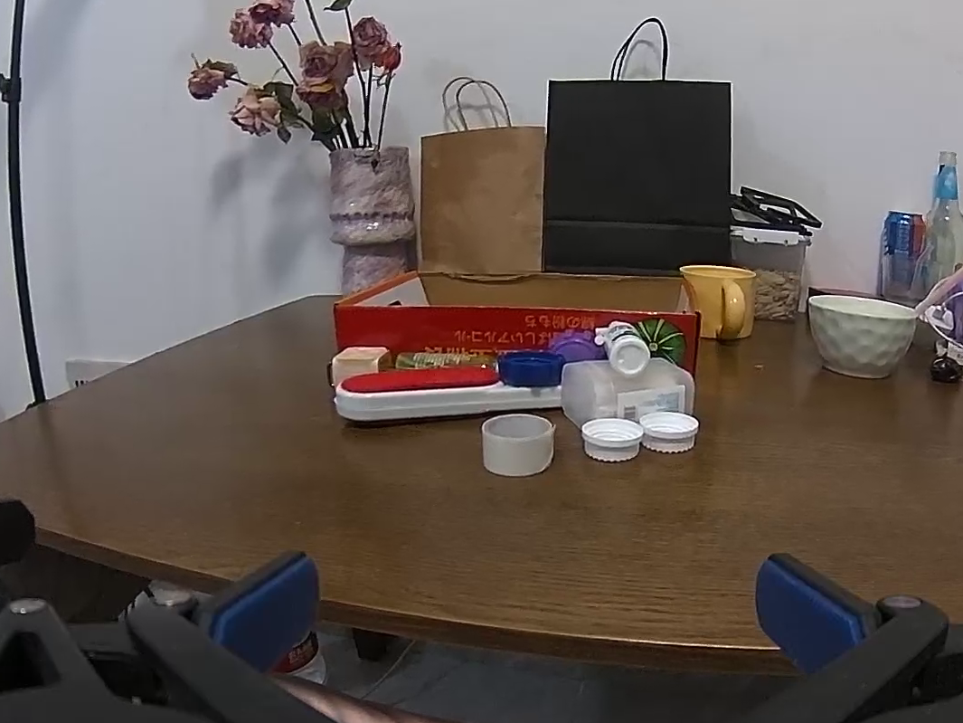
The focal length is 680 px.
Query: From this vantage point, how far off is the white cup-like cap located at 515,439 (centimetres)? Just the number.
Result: 41.7
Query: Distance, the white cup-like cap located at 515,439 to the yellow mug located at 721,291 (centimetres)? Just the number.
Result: 42.8
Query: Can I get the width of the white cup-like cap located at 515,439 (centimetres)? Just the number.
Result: 4.4
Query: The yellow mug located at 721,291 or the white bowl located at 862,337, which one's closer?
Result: white bowl
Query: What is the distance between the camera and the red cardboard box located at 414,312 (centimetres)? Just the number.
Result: 58.6
